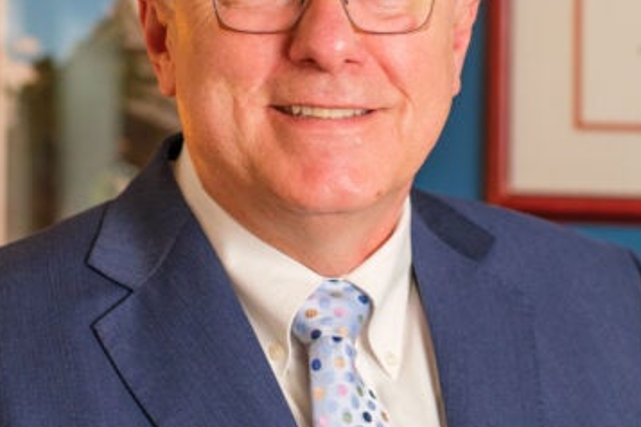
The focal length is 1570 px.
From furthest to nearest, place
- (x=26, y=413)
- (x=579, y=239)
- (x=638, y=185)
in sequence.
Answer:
(x=638, y=185) → (x=579, y=239) → (x=26, y=413)

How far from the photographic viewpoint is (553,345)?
173 centimetres

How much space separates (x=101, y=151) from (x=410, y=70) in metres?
0.95

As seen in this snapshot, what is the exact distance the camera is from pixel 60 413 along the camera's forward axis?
147 cm

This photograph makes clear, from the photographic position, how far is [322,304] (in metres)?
1.59

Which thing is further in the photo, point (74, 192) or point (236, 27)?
point (74, 192)

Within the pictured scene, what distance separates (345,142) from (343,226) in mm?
103

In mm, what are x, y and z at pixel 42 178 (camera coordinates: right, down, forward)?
(-425, -54, 2400)

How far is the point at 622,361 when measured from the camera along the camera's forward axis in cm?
176

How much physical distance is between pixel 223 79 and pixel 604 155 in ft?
3.01

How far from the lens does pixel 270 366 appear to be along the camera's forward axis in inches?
60.2

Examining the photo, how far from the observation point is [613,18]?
7.41ft

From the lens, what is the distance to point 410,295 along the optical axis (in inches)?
67.4

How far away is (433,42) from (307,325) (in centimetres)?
31

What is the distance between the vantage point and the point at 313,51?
1.47 meters

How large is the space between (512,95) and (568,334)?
627 millimetres

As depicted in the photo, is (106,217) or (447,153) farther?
(447,153)

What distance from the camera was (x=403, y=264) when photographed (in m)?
1.69

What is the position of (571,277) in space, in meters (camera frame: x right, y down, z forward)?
(0.29, 0.07, 1.81)

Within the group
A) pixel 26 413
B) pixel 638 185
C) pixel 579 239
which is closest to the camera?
pixel 26 413

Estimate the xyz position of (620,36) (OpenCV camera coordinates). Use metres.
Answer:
(0.43, -0.25, 2.26)

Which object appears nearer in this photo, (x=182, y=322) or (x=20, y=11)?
(x=182, y=322)

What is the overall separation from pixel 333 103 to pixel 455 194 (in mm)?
861
